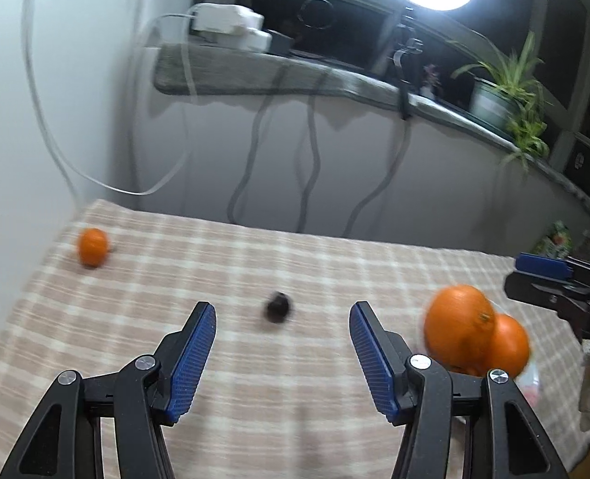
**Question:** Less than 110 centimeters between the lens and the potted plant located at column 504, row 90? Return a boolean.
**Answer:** true

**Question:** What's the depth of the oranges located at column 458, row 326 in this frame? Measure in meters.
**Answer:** It's 0.196 meters away.

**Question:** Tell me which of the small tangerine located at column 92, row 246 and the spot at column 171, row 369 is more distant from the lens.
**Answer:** The small tangerine located at column 92, row 246 is the farther one.

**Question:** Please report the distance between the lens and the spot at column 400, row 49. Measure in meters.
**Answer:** I'd estimate 0.428 meters.

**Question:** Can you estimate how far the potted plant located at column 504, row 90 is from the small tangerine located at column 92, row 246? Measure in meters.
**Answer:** That's roughly 0.788 meters.

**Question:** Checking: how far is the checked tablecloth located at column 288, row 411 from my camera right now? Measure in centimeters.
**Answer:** Looks like 18.4 centimeters.

